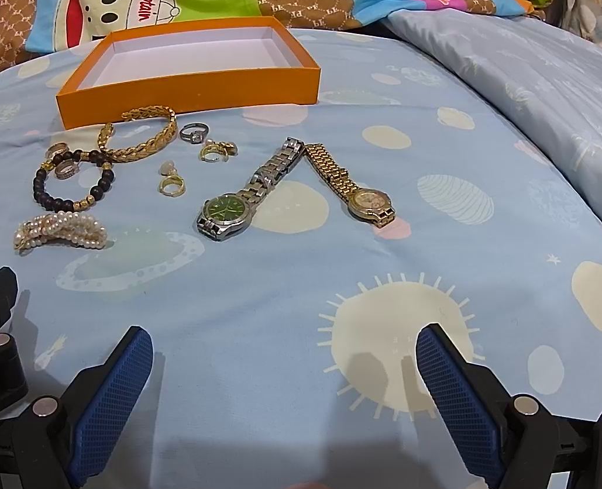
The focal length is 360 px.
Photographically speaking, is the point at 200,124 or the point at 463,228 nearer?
the point at 463,228

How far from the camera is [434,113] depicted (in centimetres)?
28.5

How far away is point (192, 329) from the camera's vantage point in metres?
0.138

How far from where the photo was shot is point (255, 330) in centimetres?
14.0

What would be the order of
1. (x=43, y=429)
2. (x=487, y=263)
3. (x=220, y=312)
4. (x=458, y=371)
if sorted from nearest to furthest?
1. (x=43, y=429)
2. (x=458, y=371)
3. (x=220, y=312)
4. (x=487, y=263)

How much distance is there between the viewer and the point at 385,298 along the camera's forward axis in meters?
0.154

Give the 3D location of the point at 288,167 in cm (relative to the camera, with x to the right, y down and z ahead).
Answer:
(-0.7, -4.5, 21.1)

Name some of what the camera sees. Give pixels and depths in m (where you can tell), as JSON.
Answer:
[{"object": "pearl bracelet", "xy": [62, 231]}, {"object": "empty orange box", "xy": [187, 99], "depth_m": 0.249}, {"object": "silver watch", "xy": [248, 192], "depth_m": 0.192}, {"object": "gold watch", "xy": [351, 184], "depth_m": 0.202}]

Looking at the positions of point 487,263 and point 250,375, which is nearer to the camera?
point 250,375

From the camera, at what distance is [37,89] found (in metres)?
0.295

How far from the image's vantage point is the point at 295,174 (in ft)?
0.689

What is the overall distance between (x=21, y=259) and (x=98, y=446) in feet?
0.446

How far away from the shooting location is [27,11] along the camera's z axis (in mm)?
398

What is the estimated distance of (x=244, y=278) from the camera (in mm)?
157

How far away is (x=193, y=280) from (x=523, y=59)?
0.490 m

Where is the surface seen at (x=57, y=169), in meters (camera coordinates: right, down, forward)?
(-0.164, -0.050, 0.202)

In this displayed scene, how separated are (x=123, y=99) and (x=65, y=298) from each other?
0.167 m

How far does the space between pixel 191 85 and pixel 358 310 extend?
0.663ft
